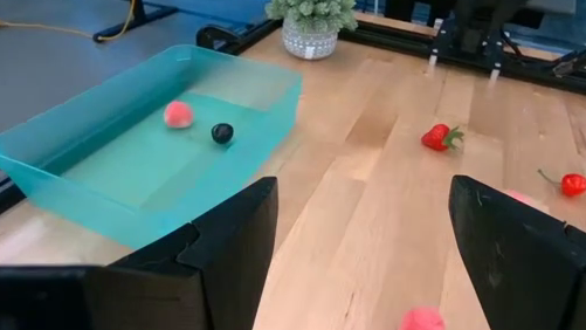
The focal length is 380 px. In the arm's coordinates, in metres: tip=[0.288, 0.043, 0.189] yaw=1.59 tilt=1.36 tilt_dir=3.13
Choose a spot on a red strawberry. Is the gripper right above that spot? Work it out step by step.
Red strawberry: at (439, 138)
Going straight down, the gripper lands: below the image
Offset right in the image ~ 0.142 m
Offset up in the image ~ 0.303 m
Image right, in the arm's axes = (cos(yaw), sin(yaw)) = (cos(1.59), sin(1.59)) = (-0.019, 1.000)
Image up, in the arm's axes = (-sin(yaw), cos(yaw)) = (-1.000, -0.019)
Move = offset right * image right + offset up * image up = 0.142 * (-0.019, 1.000) + 0.303 * (-1.000, -0.019) = (-0.306, 0.136) m
New position = tip + move = (0.288, 0.043) + (-0.306, 0.136) = (-0.018, 0.179) m
Length of the move = sqrt((-0.306)**2 + 0.136**2) = 0.335 m
Lined up (within 0.02 m)? 0.335 >= 0.02, so no
